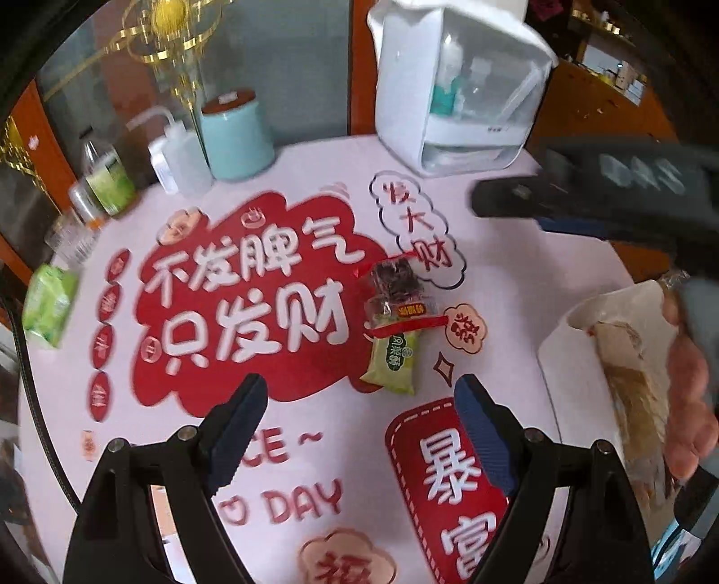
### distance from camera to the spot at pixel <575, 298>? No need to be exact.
0.29 m

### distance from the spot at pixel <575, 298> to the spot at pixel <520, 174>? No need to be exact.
0.28 m

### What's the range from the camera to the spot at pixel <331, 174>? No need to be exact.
0.39 m

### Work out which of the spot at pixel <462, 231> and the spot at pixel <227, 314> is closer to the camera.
the spot at pixel <227, 314>

